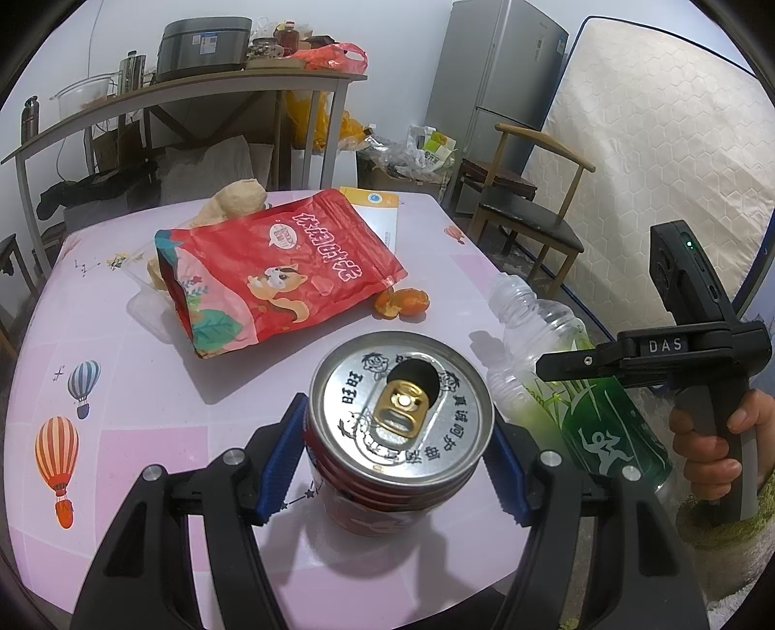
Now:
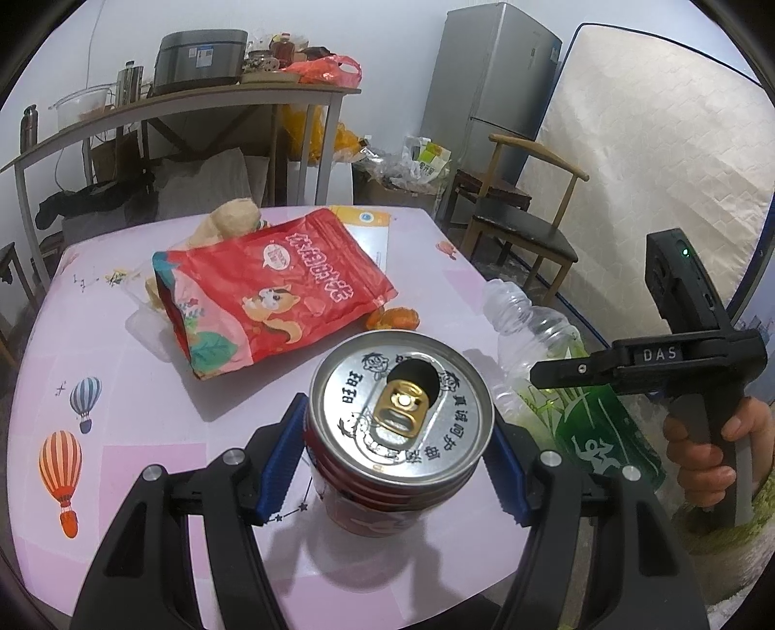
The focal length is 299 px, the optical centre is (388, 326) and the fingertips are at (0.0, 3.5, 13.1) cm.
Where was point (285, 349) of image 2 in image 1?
[291, 328]
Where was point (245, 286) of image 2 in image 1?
[250, 265]
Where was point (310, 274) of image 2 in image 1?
[318, 253]
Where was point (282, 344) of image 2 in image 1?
[288, 323]
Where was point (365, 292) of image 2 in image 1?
[374, 273]
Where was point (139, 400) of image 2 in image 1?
[139, 383]
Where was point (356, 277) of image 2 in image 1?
[364, 257]
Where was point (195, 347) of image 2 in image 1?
[198, 325]
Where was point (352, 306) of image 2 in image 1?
[361, 286]
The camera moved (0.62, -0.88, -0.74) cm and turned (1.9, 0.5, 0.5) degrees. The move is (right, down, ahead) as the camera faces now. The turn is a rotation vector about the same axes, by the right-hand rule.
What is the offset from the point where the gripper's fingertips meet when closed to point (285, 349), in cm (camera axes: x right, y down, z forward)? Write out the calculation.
Match in image 1: (291, 328)
Lens distortion: too large to triangulate
Estimated depth ~ 23.0 cm
Right of the camera ~ -8.3 cm
Down from the camera ~ 1.9 cm
From the fingertips = (right, down, depth) - fingertips = (-8.3, 1.9, 23.0) - (0.0, 3.5, 13.1) = (-8.3, -1.6, 9.9) cm
Between the fingers? no
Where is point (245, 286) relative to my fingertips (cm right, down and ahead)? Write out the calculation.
Match in image 1: (250, 265)
Lens distortion: too large to triangulate
Estimated depth ~ 24.5 cm
Right of the camera ~ -12.8 cm
Down from the camera ~ -3.6 cm
From the fingertips = (right, down, depth) - fingertips = (-12.8, -3.6, 24.5) - (0.0, 3.5, 13.1) = (-12.8, -7.1, 11.4) cm
Between the fingers? no
